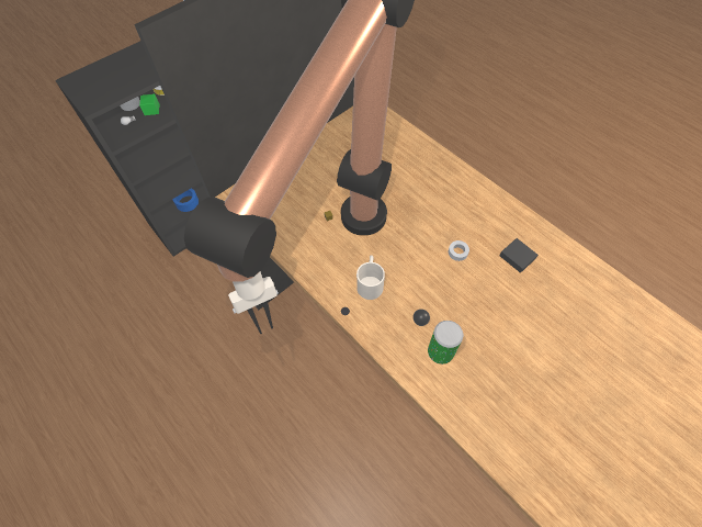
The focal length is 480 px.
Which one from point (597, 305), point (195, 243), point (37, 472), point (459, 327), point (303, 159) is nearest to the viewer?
point (195, 243)

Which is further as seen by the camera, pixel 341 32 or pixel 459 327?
pixel 459 327

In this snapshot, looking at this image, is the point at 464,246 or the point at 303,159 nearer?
the point at 303,159

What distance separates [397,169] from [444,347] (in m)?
0.635

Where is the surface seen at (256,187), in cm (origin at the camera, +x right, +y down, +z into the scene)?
(-15.1, -12.1, 76.7)

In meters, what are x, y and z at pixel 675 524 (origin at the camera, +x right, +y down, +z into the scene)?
(0.671, 0.539, 0.997)

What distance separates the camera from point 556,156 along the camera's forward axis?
2.551 metres

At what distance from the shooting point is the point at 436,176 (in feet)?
4.838

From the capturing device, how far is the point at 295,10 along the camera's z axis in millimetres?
1207

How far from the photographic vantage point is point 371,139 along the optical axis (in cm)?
110.2

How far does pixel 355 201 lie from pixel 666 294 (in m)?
1.651

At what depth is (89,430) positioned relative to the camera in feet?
6.138

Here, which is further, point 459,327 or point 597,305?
point 597,305

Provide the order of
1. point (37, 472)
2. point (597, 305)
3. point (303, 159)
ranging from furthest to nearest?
1. point (37, 472)
2. point (597, 305)
3. point (303, 159)

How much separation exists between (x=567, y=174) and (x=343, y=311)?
1783mm

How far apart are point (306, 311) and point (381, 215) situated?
0.877 meters

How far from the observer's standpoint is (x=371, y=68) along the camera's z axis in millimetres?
959

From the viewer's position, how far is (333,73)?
0.808 metres

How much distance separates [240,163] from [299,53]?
35.2cm

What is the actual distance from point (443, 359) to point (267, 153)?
65.0 cm

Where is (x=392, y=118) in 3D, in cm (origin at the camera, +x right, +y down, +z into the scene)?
(13.7, -48.4, 160.3)

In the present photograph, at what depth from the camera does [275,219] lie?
1.401m

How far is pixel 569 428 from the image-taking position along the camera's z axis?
1.095 meters
